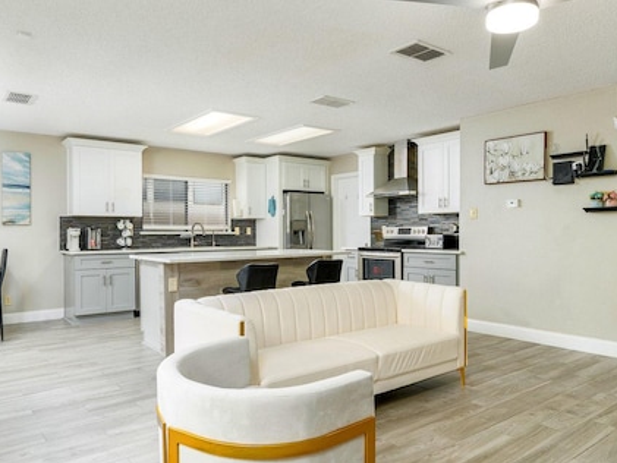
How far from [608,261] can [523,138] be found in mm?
1515

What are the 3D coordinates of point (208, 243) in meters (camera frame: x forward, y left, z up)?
(7.62, 1.74, -0.22)

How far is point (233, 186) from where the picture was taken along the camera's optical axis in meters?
8.05

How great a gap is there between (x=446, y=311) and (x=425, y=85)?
2161 mm

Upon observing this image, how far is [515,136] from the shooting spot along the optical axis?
206 inches

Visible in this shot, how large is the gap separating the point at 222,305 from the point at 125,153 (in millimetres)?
4382

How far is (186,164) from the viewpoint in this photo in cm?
743

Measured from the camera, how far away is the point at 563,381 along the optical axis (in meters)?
3.76

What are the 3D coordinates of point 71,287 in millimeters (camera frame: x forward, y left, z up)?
(5879, 3279, -779)

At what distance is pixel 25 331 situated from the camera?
5.16 meters

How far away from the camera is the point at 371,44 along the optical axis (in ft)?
11.1

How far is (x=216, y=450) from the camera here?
1.34 metres

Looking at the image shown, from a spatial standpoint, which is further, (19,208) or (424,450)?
(19,208)

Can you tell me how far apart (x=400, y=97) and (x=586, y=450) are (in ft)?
11.2

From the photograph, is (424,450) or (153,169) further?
(153,169)

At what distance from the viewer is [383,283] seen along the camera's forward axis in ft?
13.0

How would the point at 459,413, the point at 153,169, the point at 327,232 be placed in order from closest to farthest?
1. the point at 459,413
2. the point at 153,169
3. the point at 327,232

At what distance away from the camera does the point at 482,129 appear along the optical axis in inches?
218

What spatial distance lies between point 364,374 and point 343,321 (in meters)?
1.96

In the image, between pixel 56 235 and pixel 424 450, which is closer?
pixel 424 450

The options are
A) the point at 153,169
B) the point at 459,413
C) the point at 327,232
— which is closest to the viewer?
the point at 459,413

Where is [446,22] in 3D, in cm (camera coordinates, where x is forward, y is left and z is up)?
(308, -89, 137)

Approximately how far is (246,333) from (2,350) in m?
3.36
